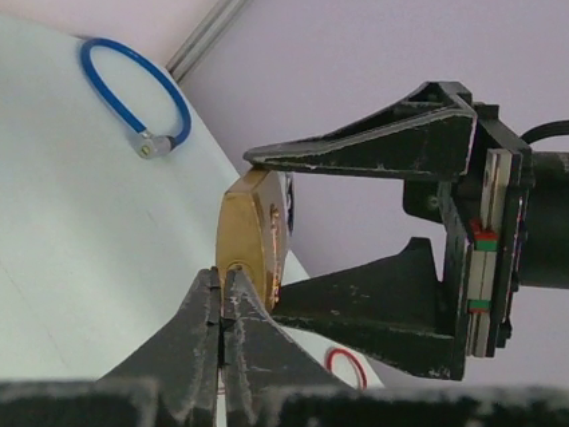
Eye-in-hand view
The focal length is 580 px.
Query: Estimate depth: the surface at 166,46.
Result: ~0.904 m
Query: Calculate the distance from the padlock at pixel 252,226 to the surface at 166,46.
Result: ~0.787 m
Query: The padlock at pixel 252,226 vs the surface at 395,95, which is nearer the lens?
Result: the padlock at pixel 252,226
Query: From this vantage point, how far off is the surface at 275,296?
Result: ~0.210 m
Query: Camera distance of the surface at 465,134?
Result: ~0.194 m
